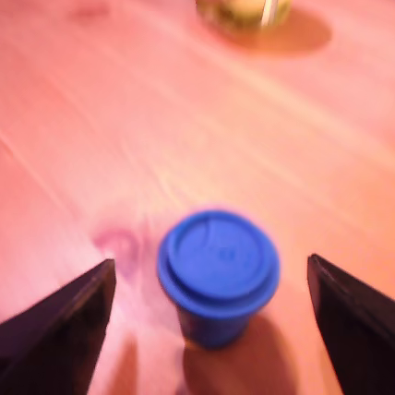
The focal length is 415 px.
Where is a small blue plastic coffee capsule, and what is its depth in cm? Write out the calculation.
Position in the image: (219, 276)
Endpoints: (169, 298), (276, 249)
Span in pixels = √((276 - 169)² + (298 - 249)²) = 118 px
Physical span ≈ 3.4 cm
Depth = focal length · physical span / span in pixels = 415 · 3.4 / 118 = 12.0 cm
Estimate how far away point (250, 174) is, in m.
0.199
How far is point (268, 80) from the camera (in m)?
0.255
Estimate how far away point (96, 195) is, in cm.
18.8
